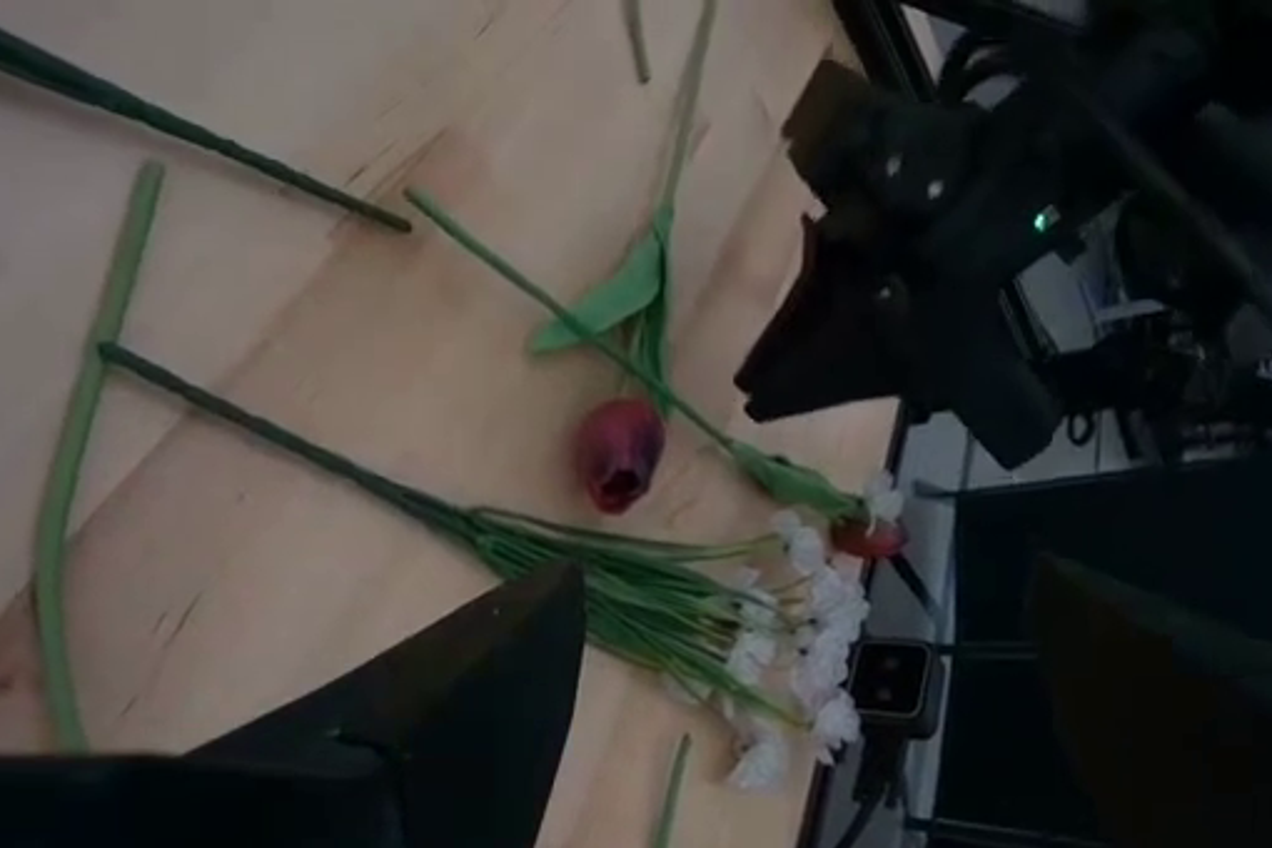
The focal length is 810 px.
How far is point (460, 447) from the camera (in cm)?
27.4
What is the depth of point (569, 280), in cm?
32.7
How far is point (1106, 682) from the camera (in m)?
0.087
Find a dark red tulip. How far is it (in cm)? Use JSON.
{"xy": [619, 432], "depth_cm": 29.9}
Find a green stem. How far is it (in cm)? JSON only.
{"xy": [148, 183], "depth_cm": 20.7}
